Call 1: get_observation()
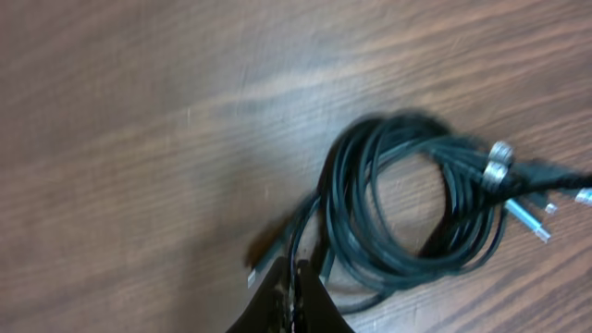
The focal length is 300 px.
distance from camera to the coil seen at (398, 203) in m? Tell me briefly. I'd estimate 0.184 m.
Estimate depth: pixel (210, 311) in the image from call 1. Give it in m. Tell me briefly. Approximately 0.176 m.
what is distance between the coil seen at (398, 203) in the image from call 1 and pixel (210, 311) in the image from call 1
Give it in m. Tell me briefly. My estimate is 0.129 m.
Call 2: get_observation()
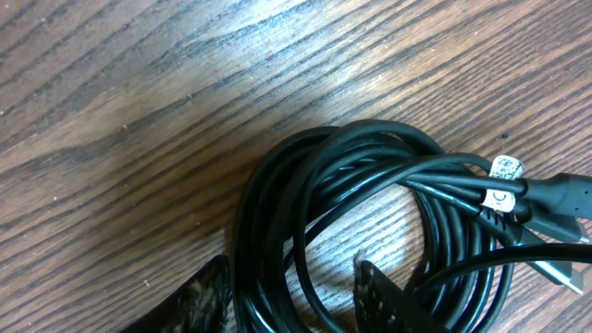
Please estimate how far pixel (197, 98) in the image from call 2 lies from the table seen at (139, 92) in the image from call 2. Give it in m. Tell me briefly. Roughly 0.019 m.
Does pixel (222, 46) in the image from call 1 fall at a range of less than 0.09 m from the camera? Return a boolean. false
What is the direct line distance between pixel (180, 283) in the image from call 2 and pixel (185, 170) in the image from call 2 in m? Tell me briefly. It comes to 0.044 m.
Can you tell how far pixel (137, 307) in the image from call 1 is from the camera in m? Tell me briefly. Approximately 0.174 m.
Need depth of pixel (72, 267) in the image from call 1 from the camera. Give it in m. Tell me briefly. Close to 0.172 m.
